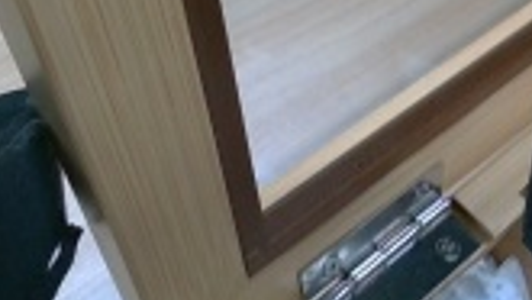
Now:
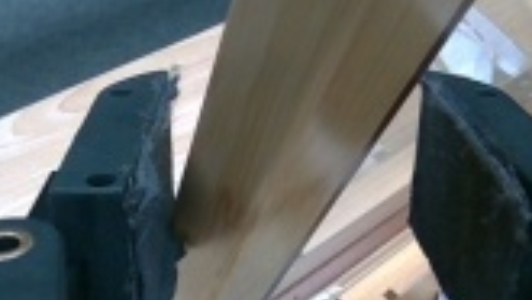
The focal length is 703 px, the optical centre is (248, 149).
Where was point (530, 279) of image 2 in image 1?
on the gripper
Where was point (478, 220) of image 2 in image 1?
on the gripper
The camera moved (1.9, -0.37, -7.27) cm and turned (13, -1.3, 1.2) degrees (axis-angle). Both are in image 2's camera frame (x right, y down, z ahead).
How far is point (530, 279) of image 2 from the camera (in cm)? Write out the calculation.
Match in image 1: it moves with the camera, so can't triangulate
Depth: about 8.0 cm
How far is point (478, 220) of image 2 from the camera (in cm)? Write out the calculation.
Match in image 1: it moves with the camera, so can't triangulate
Depth: about 8.9 cm
